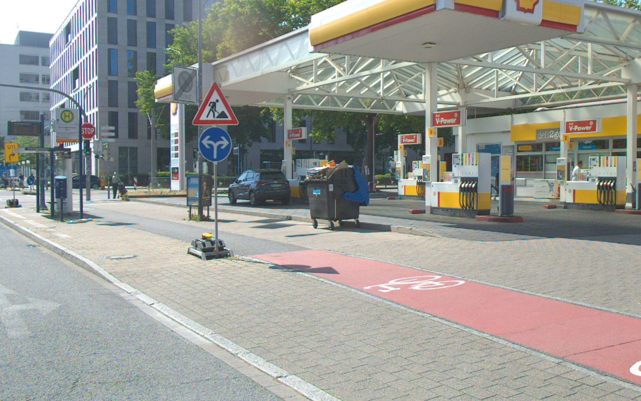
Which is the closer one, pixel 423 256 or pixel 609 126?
pixel 423 256

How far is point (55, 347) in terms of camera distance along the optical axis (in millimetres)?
6447

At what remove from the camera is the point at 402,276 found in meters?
9.66

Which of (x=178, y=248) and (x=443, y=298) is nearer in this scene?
(x=443, y=298)

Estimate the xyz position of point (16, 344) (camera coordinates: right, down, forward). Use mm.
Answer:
(-2854, 1288, 6537)

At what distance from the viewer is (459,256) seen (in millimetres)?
11255

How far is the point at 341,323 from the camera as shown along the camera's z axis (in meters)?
7.09

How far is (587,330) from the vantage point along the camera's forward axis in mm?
6323

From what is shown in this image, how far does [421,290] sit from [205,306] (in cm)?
269

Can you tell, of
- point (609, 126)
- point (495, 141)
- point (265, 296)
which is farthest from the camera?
point (495, 141)

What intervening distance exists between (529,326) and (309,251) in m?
6.65

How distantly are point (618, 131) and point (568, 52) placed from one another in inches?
219

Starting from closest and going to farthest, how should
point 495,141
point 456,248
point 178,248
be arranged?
point 456,248 → point 178,248 → point 495,141

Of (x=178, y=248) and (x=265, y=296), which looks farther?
(x=178, y=248)

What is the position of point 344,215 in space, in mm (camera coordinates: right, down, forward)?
(599, 342, 16606)

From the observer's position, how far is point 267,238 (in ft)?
50.4

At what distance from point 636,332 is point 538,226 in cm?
1213

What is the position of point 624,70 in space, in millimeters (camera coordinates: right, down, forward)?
(13070, -5296, 28232)

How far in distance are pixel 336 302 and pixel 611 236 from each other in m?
9.17

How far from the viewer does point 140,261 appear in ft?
40.5

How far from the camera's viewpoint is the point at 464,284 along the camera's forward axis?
8701mm

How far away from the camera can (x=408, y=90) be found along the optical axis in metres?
41.0

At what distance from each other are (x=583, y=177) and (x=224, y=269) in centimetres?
1860
